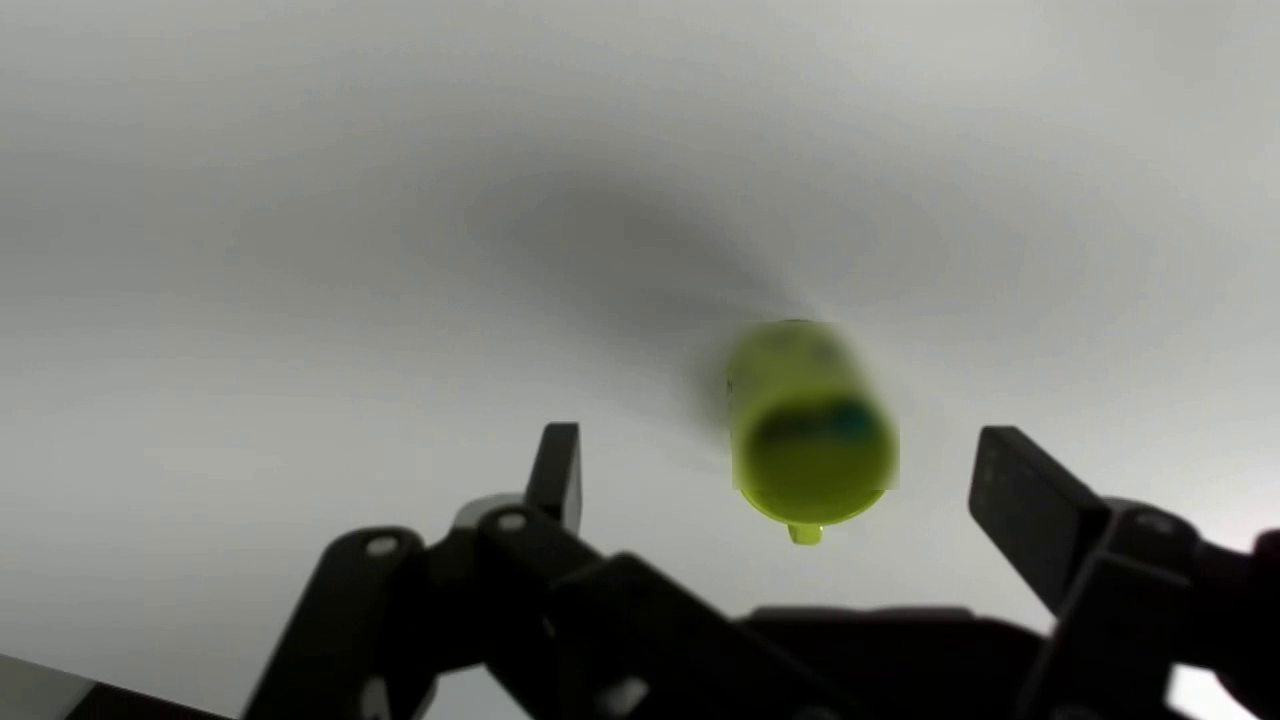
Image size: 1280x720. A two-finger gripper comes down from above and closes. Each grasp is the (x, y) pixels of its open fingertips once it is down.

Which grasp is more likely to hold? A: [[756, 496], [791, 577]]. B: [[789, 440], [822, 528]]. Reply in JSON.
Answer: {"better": "B", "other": "finger_hits_object"}

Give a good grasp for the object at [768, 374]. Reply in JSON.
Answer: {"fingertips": [[717, 428], [874, 378]]}

